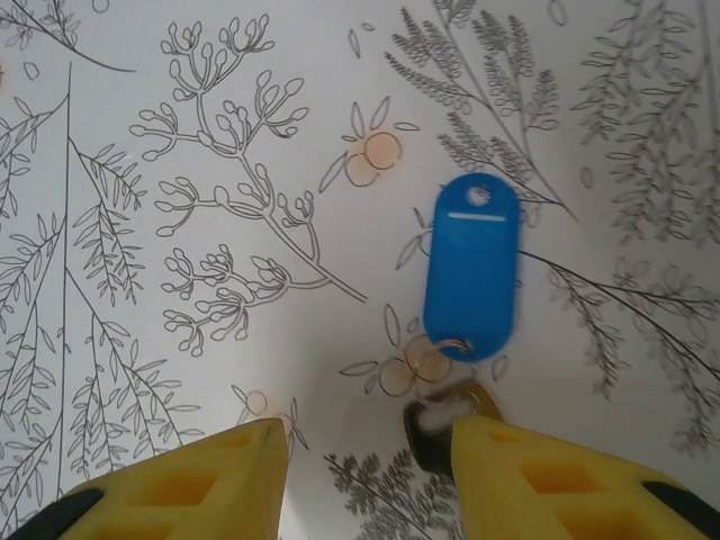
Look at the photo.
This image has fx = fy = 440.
Need the flat-lying blue-headed key's length. -> 5 centimetres.
Judging by the image, how wide do you think the flat-lying blue-headed key is? -> 2 centimetres.
